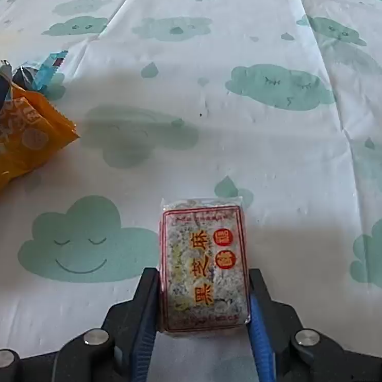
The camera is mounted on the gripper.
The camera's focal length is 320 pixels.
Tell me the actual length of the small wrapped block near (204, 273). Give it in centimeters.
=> 4.7 cm
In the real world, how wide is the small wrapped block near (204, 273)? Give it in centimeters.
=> 3.0 cm
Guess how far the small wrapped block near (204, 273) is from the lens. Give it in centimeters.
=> 10.7 cm
